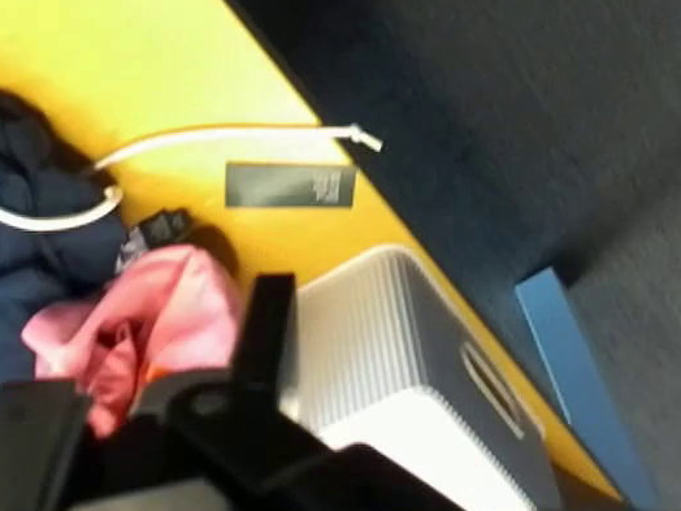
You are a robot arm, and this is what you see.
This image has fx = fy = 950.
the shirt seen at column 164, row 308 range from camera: 70.6cm
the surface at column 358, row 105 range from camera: 154.7cm
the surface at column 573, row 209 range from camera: 168.4cm
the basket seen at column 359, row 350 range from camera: 68.6cm
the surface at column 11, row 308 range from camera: 66.0cm
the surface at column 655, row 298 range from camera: 181.2cm
